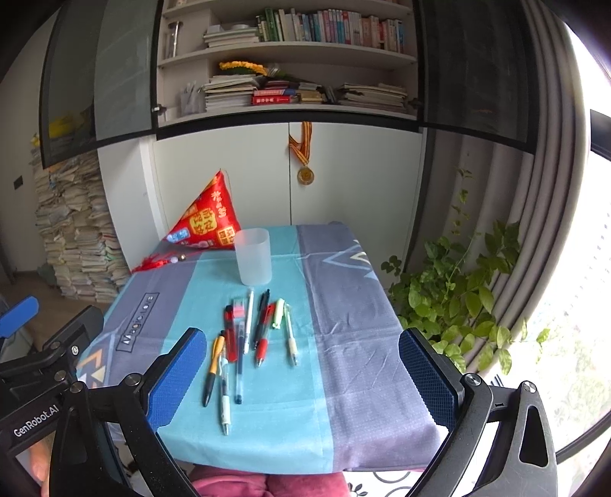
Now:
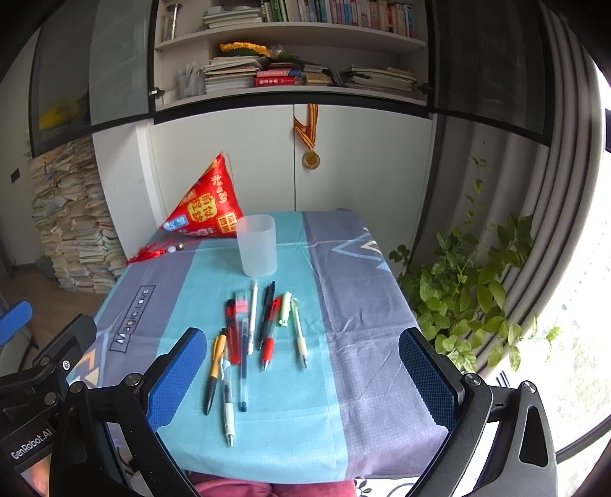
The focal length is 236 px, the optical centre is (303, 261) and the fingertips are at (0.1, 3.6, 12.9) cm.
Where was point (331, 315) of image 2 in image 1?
[320, 319]
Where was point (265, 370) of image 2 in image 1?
[259, 367]
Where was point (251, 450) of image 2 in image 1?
[244, 438]
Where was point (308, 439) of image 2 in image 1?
[296, 428]
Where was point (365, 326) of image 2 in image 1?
[351, 328]
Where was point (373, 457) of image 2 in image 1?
[357, 448]
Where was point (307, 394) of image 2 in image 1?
[297, 388]
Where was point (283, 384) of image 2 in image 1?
[275, 379]
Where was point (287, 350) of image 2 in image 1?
[279, 349]
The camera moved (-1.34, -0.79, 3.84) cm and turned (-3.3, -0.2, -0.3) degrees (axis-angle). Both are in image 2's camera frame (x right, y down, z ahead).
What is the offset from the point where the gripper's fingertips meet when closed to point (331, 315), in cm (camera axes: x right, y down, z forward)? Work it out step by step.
Same point in image 1: (320, 319)
Lens distortion: small
Without the rotation = (320, 319) rotated by (3.3, 0.2, 0.3) degrees = (320, 305)
Disparity in x = 320 − 331 = -11 px
Pixels from centre = 320 − 303 = 17 px
Depth = (focal length × move right − pixels from centre × move ahead) ÷ disparity = (236 × (-1.34) − 17 × 3.84) ÷ (-11) = (-316.24 − 65.28) ÷ (-11) = -381.52 ÷ (-11) = 34.7 cm
Right of the camera ≈ 4.3 cm
Down from the camera ≈ 8.3 cm
From the fingertips = (right, down, depth) − fingertips = (4.3, 8.3, 34.7) − (0.1, 3.6, 12.9) = (4.2, 4.7, 21.8) cm
Between the fingers? no
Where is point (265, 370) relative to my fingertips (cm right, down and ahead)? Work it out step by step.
Same point in image 1: (259, 367)
Lens distortion: small
Without the rotation = (259, 367) rotated by (3.3, 0.2, 0.3) degrees = (260, 351)
Disparity in y = 351 − 370 = -19 px
Pixels from centre = 351 − 261 = 90 px
Depth = (focal length × move down − pixels from centre × move ahead) ÷ disparity = (236 × (-0.79) − 90 × 3.84) ÷ (-19) = (-186.44 − 345.6) ÷ (-19) = -532.04 ÷ (-19) = 28.0 cm
Right of the camera ≈ -4.8 cm
Down from the camera ≈ 14.2 cm
From the fingertips = (right, down, depth) − fingertips = (-4.8, 14.2, 28.0) − (0.1, 3.6, 12.9) = (-4.9, 10.6, 15.1) cm
Between the fingers? no
